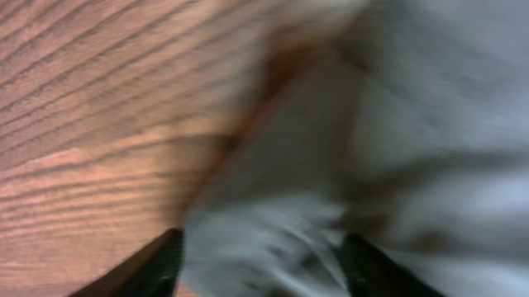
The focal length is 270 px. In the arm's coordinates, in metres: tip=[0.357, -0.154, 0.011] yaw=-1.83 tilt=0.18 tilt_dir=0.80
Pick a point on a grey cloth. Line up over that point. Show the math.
Grey cloth: pixel (384, 159)
Going straight down, the gripper lands at: (269, 216)
Error right in the picture ≈ 0.041 m
Error up in the picture ≈ 0.028 m
Picture right, in the arm's axes = (cos(yaw), sin(yaw)) = (cos(-1.83), sin(-1.83)) = (-0.256, -0.967)
Picture up, in the arm's axes = (-sin(yaw), cos(yaw)) = (0.967, -0.256)
Move = error right · picture right + error up · picture up = 0.041 · (-0.256, -0.967) + 0.028 · (0.967, -0.256) = (0.017, -0.047) m
New position = tip + move = (0.357, -0.154) + (0.017, -0.047) = (0.374, -0.201) m
Length of the move = √(0.017² + (-0.047)²) = 0.050 m
Lined up to begin with (within 0.02 m)? 0.050 ≥ 0.02, so no
